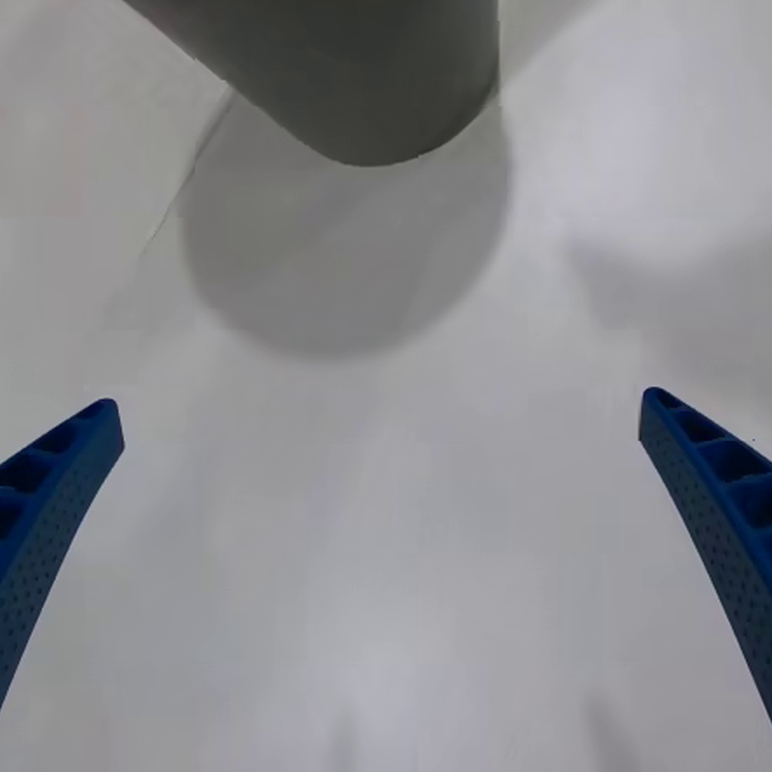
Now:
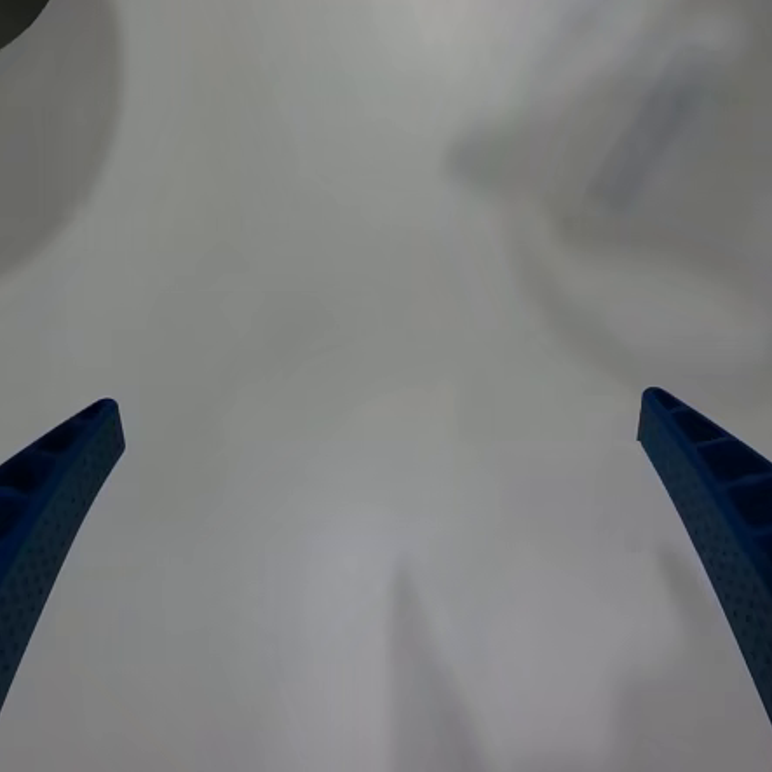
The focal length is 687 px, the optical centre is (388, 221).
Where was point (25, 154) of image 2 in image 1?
[392, 261]
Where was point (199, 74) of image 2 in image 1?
[577, 250]
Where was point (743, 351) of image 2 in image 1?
out of view
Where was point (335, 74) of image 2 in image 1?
[711, 296]
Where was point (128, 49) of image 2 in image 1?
[515, 205]
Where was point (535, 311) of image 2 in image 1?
out of view
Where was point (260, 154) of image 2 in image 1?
[618, 342]
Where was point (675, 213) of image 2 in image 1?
out of view
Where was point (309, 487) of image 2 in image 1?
[582, 675]
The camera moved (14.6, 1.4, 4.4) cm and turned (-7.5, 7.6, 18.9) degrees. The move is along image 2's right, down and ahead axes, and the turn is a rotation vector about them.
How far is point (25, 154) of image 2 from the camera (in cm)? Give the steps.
Same point in image 1: (392, 261)
Lens distortion: small
With the camera's turn undone = (392, 261) rotated by (7.5, -7.6, -18.9) degrees = (300, 184)
Disparity in x = 300 − 25 = 275 px
Pixels from centre = 300 − 388 = -88 px
Depth = (focal length × move right − pixels from centre × move ahead) ÷ disparity = (687 × 14.6 − (-88) × 4.4) ÷ 275 = (10030.2 − (-387.2)) ÷ 275 = 10417.4 ÷ 275 = 37.9 cm
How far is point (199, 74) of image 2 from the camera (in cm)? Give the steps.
Same point in image 1: (577, 250)
Lens distortion: small
With the camera's turn undone = (577, 250) rotated by (7.5, -7.6, -18.9) degrees = (469, 115)
Disparity in x = 469 − 199 = 270 px
Pixels from centre = 469 − 388 = 81 px
Depth = (focal length × move right − pixels from centre × move ahead) ÷ disparity = (687 × 14.6 − 81 × 4.4) ÷ 270 = (10030.2 − 356.4) ÷ 270 = 9673.8 ÷ 270 = 35.8 cm
